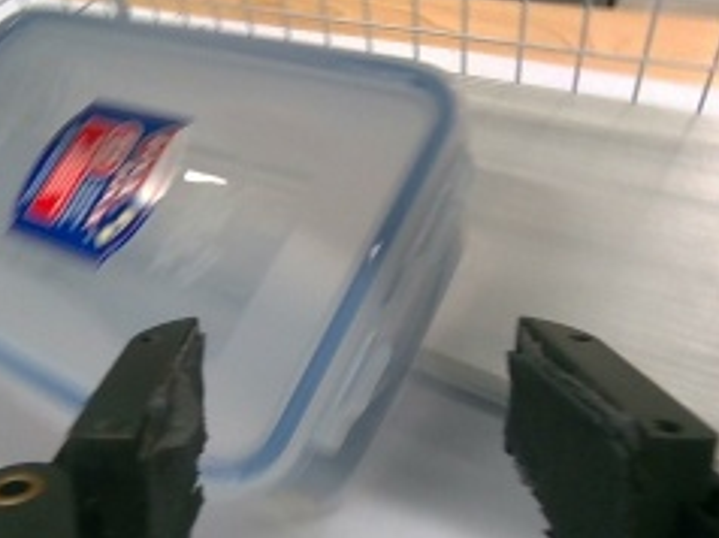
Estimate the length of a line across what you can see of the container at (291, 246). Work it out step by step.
Real size ≈ 12.5 cm
Edge pixels: (68, 404), (271, 44)
Size in the image = √((271 - 68)² + (404 - 44)²) = 413 px
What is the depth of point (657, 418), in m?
0.071
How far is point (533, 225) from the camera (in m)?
0.239
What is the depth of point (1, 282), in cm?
20.5
